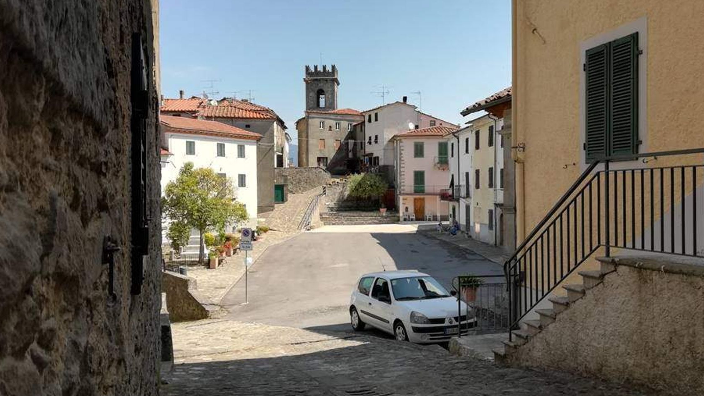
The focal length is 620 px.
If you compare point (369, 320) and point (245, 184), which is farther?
point (245, 184)

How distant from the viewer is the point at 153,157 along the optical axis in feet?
19.5

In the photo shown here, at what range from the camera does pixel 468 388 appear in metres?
6.95

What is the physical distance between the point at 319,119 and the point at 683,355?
72328 mm

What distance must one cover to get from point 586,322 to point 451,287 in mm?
15287

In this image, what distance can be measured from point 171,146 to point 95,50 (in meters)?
39.9

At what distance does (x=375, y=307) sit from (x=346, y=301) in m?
6.30

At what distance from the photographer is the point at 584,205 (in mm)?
8703

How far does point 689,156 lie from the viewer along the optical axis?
7.00m

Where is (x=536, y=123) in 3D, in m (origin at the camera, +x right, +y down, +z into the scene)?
(3.04, -1.22, 10.10)

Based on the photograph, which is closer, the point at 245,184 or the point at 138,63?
the point at 138,63

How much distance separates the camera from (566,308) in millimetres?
6863

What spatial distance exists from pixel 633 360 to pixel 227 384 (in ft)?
15.8

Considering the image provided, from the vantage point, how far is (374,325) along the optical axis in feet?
46.0

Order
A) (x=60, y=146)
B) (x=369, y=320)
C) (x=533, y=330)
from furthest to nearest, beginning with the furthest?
(x=369, y=320)
(x=533, y=330)
(x=60, y=146)

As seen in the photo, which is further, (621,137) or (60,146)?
(621,137)

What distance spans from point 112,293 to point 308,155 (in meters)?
74.6

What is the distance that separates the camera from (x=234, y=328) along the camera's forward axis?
1571 cm

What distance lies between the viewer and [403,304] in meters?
12.9

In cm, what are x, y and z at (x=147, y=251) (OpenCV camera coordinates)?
(-123, 32, 375)

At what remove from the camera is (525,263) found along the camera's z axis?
8.46 metres

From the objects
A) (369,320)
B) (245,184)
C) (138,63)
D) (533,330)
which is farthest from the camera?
(245,184)

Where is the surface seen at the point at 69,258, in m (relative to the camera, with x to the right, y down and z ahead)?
(-0.74, 0.16, 1.64)
